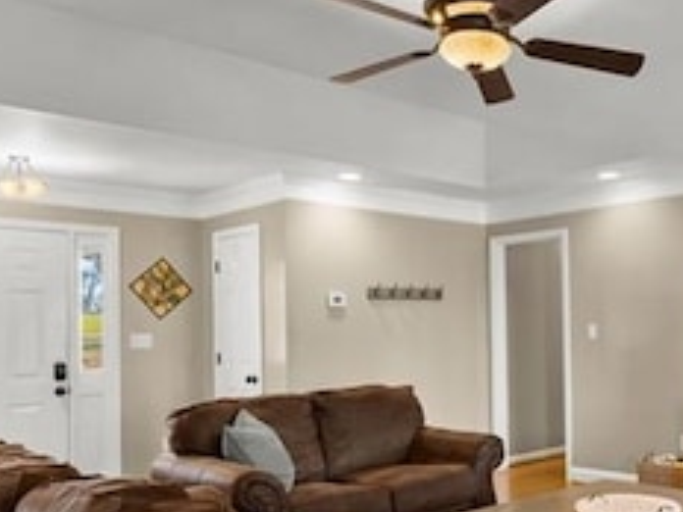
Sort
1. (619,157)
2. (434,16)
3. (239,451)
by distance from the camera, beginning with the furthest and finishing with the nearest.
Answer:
(619,157) > (239,451) > (434,16)

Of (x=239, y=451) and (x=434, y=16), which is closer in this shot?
(x=434, y=16)

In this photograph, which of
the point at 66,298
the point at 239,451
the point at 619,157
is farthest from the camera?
the point at 66,298

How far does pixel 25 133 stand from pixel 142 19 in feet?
5.34

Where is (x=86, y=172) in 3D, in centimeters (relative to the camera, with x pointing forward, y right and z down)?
(625, -167, -55)

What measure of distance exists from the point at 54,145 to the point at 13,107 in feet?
3.22

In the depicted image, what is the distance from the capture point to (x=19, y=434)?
6.34 m

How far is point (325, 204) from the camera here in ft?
21.1

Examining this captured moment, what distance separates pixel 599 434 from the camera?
6.20 metres

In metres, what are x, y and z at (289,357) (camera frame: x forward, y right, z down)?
(6.12, -0.32, 0.75)

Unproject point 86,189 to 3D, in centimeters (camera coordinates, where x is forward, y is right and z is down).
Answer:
(665, -178, -46)

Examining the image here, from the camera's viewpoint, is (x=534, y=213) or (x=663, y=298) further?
(x=534, y=213)

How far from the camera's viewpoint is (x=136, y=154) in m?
5.59

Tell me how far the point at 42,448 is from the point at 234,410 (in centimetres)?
246

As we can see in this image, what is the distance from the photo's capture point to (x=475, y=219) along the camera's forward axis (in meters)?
7.34

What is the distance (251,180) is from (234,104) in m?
1.51

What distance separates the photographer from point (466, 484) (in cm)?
443

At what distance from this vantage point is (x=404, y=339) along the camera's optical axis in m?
6.78

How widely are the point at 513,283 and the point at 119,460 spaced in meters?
3.71

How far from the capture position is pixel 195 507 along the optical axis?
182 cm

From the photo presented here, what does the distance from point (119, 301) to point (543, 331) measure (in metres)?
3.83

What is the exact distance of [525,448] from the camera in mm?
7558
